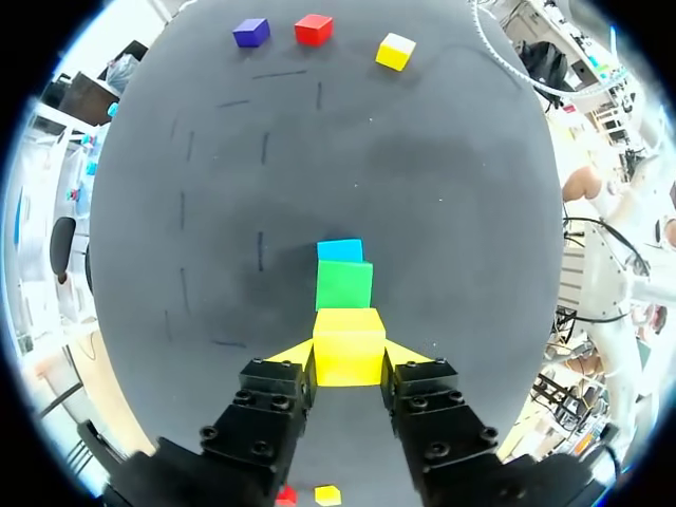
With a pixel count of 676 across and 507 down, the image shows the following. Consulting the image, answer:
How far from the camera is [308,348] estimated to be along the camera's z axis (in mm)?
98

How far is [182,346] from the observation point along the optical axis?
0.565 ft

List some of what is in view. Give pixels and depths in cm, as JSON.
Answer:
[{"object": "yellow cube", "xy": [349, 342], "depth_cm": 9.4}]

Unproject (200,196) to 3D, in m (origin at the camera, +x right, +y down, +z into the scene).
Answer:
(-0.136, -0.056, 0.165)

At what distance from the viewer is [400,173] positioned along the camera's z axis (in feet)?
0.592

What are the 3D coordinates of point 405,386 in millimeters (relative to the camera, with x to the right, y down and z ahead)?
(20, 46, 69)

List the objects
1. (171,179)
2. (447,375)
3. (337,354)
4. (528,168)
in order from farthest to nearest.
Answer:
(528,168), (171,179), (337,354), (447,375)

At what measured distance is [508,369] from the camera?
211mm

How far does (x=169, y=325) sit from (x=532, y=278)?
419 millimetres

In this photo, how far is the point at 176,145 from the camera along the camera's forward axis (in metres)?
0.157

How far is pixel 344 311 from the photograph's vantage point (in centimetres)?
12.6

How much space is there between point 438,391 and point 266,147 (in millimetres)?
207

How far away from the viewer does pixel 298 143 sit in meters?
0.171

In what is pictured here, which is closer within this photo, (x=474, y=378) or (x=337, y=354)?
(x=337, y=354)

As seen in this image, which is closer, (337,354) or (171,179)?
(337,354)

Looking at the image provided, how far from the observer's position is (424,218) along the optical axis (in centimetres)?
18.5

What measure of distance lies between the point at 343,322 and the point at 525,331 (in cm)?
26.2

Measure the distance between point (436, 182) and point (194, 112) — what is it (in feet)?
0.855
